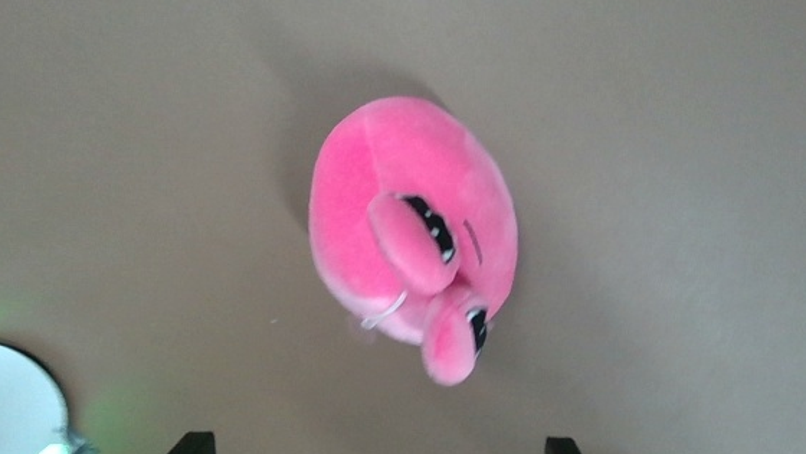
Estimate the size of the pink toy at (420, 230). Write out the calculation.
Physical size ≈ 17.6 cm
Edges: (319, 154), (506, 296)
Apparent size = √((506 − 319)² + (296 − 154)²) = 235 px
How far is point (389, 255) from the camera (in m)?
0.309
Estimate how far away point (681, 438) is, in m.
0.559
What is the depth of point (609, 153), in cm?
46.7
